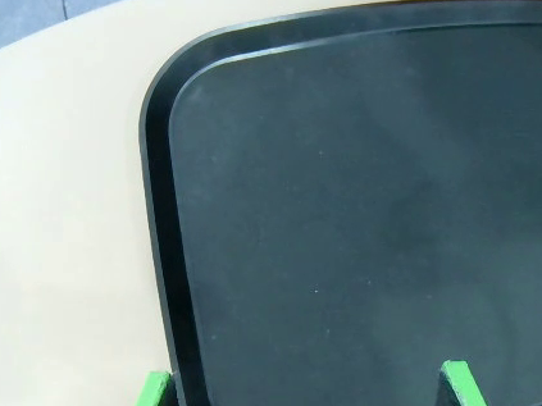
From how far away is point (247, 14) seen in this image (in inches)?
11.40

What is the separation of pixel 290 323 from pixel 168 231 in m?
0.084

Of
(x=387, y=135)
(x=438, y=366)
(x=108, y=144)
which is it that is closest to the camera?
(x=438, y=366)

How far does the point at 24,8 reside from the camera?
4.593ft

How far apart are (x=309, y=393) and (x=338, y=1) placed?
0.795 feet

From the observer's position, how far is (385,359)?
0.764 feet

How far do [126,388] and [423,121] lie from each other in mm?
234

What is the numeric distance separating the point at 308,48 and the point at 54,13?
1.443m

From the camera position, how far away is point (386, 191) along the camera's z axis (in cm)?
25.1

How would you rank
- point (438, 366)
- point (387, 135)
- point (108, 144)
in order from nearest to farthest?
point (438, 366)
point (387, 135)
point (108, 144)

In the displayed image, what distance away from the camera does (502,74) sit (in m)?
0.259

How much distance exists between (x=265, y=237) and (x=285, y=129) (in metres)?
0.063

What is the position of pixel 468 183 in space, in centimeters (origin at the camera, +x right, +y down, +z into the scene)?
(11.2, -1.3, 24.8)

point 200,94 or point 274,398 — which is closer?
point 274,398

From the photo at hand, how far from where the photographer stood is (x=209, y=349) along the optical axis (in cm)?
24.4

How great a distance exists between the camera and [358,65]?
269 mm

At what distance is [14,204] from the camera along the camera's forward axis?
0.280 metres

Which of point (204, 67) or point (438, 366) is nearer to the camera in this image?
point (438, 366)

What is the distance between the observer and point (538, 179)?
0.244 metres

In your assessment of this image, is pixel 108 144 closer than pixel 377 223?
No

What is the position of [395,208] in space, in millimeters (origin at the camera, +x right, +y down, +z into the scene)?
(68, 2, 249)

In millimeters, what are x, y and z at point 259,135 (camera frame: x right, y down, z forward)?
(-7, -39, 266)

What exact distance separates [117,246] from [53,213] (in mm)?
53
